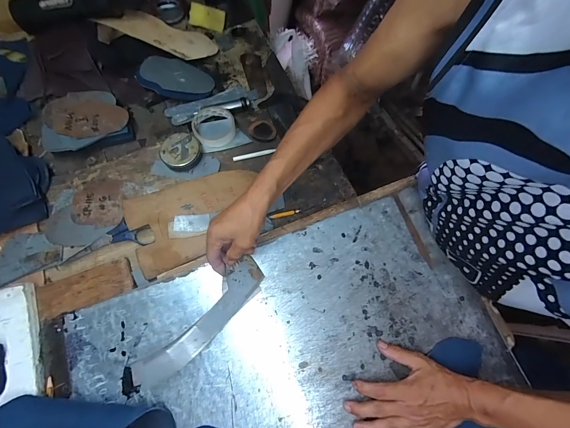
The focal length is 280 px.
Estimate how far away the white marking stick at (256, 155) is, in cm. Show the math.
Edge pixels: (232, 159), (275, 150)
Real span ~ 9.0 cm
Span in pixels = sqrt((275 - 232)**2 + (159 - 150)**2) = 44 px
Distance from the camera = focal length * real span / span in pixels = 280 * 9.0 / 44 = 57.3 cm
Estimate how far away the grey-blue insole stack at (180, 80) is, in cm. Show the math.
Edge pixels: (141, 65), (211, 94)
Real span ~ 17.2 cm
Span in pixels = sqrt((211 - 141)**2 + (94 - 65)**2) = 76 px
Distance from the camera = focal length * real span / span in pixels = 280 * 17.2 / 76 = 63.4 cm
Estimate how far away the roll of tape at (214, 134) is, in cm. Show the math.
Edge pixels: (191, 126), (235, 126)
Real span ~ 9.1 cm
Span in pixels = 235 - 191 = 44 px
Distance from the camera = focal length * real span / span in pixels = 280 * 9.1 / 44 = 57.9 cm
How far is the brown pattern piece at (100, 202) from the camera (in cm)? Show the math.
Edge pixels: (72, 202), (122, 202)
Real span ~ 9.2 cm
Span in pixels = 122 - 72 = 50 px
Distance from the camera = focal length * real span / span in pixels = 280 * 9.2 / 50 = 51.5 cm
